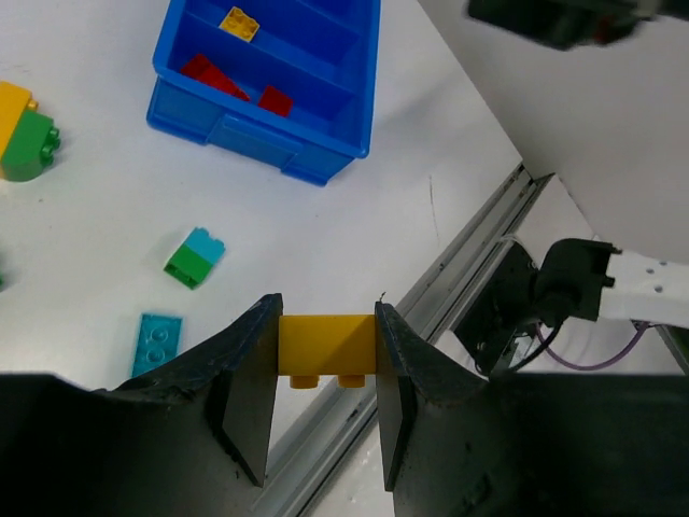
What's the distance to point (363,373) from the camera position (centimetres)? 13.3 cm
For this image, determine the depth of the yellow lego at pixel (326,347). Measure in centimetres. 13.4 cm
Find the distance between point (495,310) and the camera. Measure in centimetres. 55.2 cm
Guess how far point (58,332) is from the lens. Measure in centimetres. 31.3 cm
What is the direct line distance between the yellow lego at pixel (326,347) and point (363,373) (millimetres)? 14 mm
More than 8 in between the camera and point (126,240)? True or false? true
